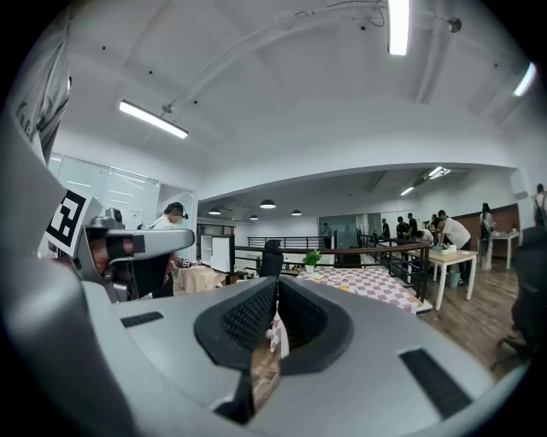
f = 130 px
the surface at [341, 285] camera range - 99.3 centimeters
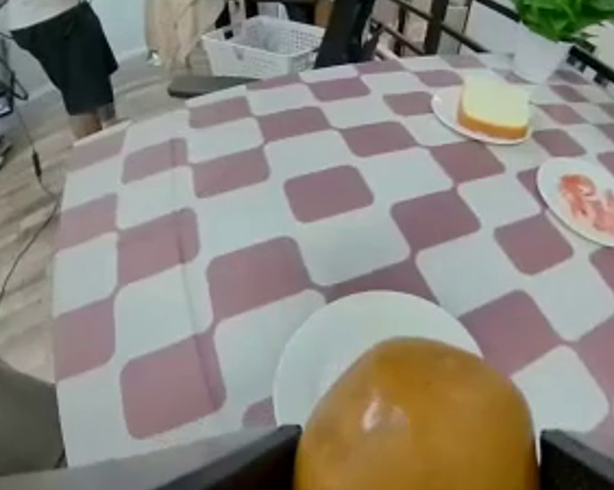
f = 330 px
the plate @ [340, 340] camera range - 23.5 centimeters
